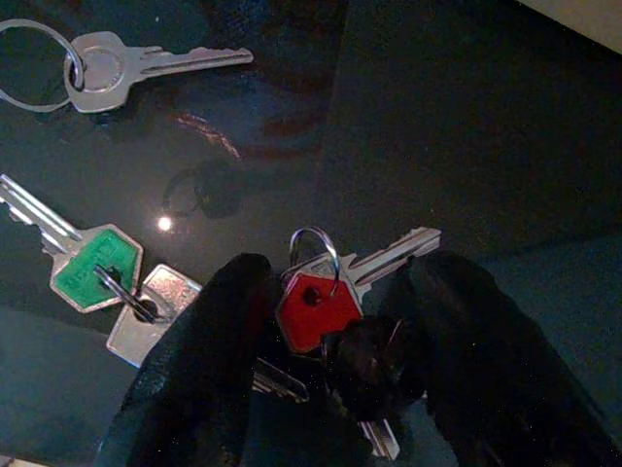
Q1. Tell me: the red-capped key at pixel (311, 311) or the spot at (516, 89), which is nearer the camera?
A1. red-capped key at pixel (311, 311)

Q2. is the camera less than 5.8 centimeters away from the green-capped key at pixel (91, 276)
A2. no

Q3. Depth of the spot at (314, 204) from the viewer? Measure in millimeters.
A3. 120

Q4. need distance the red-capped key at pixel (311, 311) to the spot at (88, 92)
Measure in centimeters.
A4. 9.4

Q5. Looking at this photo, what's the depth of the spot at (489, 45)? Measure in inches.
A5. 5.1

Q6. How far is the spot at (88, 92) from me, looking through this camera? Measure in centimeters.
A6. 11.9

